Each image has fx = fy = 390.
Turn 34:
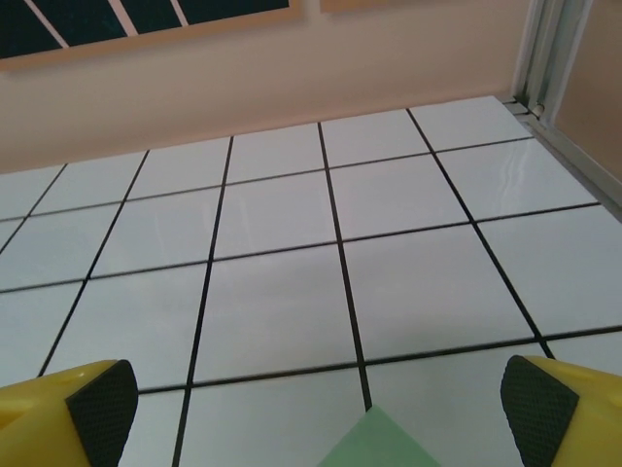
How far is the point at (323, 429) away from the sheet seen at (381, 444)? 30 millimeters
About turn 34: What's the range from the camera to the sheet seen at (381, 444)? 185 millimeters
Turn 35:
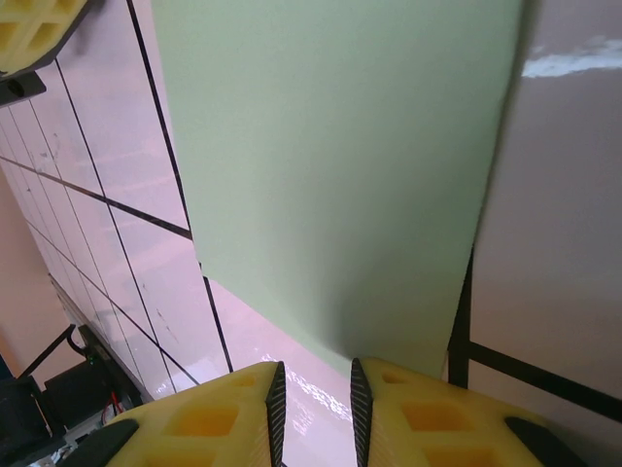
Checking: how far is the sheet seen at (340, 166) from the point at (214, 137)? 46 millimeters
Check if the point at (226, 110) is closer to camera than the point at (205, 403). nope
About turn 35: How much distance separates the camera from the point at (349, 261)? 83 millimeters
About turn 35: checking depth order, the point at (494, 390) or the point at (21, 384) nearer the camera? the point at (494, 390)
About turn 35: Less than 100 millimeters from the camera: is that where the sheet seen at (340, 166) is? yep
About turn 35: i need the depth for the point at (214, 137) 104 millimeters
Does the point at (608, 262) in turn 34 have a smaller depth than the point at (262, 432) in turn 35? nope
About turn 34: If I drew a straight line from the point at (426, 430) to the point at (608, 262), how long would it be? 166 millimeters
